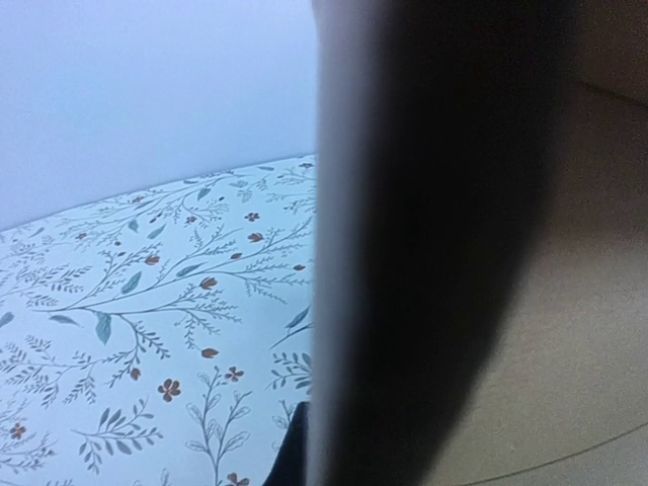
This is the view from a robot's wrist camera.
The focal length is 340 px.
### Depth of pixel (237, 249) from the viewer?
Somewhere near 32.4 cm.

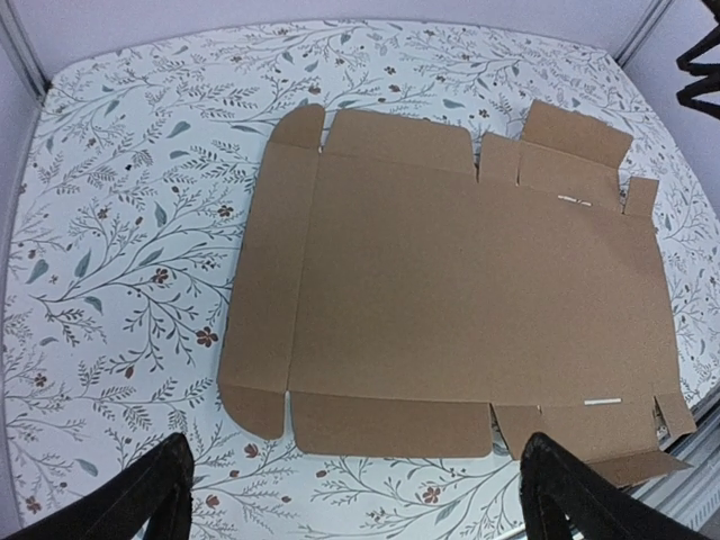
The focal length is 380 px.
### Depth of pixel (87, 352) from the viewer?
Somewhere near 28.6 cm.

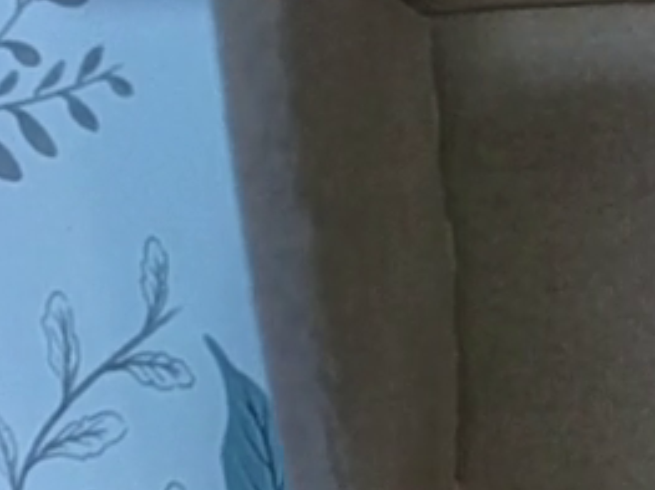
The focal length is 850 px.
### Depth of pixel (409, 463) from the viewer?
Somewhere near 8.3 cm.

